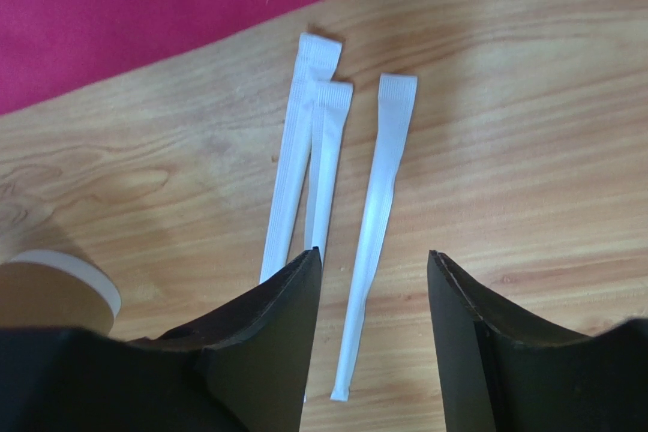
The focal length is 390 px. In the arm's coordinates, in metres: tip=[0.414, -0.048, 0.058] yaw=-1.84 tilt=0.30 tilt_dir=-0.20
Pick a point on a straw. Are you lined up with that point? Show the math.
Straw: at (383, 179)
Going straight down, the gripper lands at: (375, 205)
Gap right in the picture ≈ 0.003 m
Gap up in the picture ≈ 0.014 m
Picture right, in the arm's axes = (cos(yaw), sin(yaw)) = (cos(-1.84), sin(-1.84)) = (-0.266, -0.964)
Picture up, in the arm's axes = (-sin(yaw), cos(yaw)) = (0.964, -0.266)
Move = gap right × picture right + gap up × picture up = 0.003 × (-0.266, -0.964) + 0.014 × (0.964, -0.266) = (0.013, -0.007) m
New position = tip + move = (0.414, -0.048) + (0.013, -0.007) = (0.427, -0.055) m
Distance to move = √(0.013² + (-0.007)²) = 0.015 m
Lined up (within 0.02 m)? 0.015 < 0.02, so yes
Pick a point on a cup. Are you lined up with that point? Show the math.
Cup: at (51, 290)
Going straight down, the gripper lands at: (375, 205)
Gap right in the picture ≈ -0.171 m
Gap up in the picture ≈ -0.045 m
Picture right, in the arm's axes = (cos(yaw), sin(yaw)) = (cos(-1.84), sin(-1.84)) = (-0.266, -0.964)
Picture up, in the arm's axes = (-sin(yaw), cos(yaw)) = (0.964, -0.266)
Move = gap right × picture right + gap up × picture up = -0.171 × (-0.266, -0.964) + (-0.045) × (0.964, -0.266) = (0.002, 0.177) m
New position = tip + move = (0.414, -0.048) + (0.002, 0.177) = (0.416, 0.129) m
Distance to move = √(0.002² + 0.177²) = 0.177 m
Lined up (within 0.02 m)? 0.177 ≥ 0.02, so no
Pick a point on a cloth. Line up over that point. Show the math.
Cloth: at (102, 36)
Going straight down, the gripper lands at: (375, 205)
Gap right in the picture ≈ -0.094 m
Gap up in the picture ≈ 0.077 m
Picture right, in the arm's axes = (cos(yaw), sin(yaw)) = (cos(-1.84), sin(-1.84)) = (-0.266, -0.964)
Picture up, in the arm's axes = (-sin(yaw), cos(yaw)) = (0.964, -0.266)
Move = gap right × picture right + gap up × picture up = -0.094 × (-0.266, -0.964) + 0.077 × (0.964, -0.266) = (0.099, 0.070) m
New position = tip + move = (0.414, -0.048) + (0.099, 0.070) = (0.513, 0.022) m
Distance to move = √(0.099² + 0.070²) = 0.121 m
Lined up before moving (within 0.02 m)? 0.121 ≥ 0.02, so no
